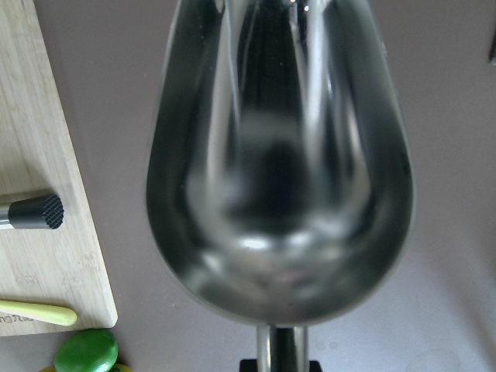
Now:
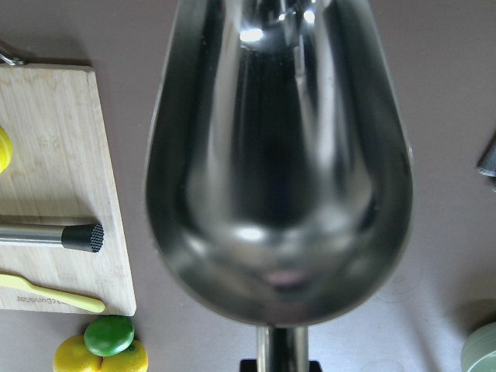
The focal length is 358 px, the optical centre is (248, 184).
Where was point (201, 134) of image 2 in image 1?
moved
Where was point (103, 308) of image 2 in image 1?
[75, 318]
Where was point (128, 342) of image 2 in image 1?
[109, 361]
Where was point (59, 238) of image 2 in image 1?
[5, 216]
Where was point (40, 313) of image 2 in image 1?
[2, 343]
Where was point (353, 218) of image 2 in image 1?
moved
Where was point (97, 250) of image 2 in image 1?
[55, 226]
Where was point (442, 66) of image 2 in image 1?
out of view
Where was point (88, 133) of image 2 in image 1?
[31, 73]
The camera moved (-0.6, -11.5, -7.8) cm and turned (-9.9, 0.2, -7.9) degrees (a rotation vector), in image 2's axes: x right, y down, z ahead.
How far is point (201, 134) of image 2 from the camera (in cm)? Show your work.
Match in image 1: it moved, so can't triangulate
Depth ≈ 11.8 cm
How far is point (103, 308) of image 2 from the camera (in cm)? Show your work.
Match in image 1: (75, 318)
Lens distortion: small
Corrected for the turn = (75, 318) rotated by (9.9, -0.2, 7.9) degrees = (69, 228)
Disparity in y = 228 − 308 = -80 px
Pixels from centre = 228 − 184 = 44 px
Depth = (focal length × move down − pixels from centre × move ahead) / disparity = (358 × (-11.5) − 44 × (-7.8)) / (-80) = (-4117 − (-343.2)) / (-80) = -3773.8 / (-80) = 47.2 cm
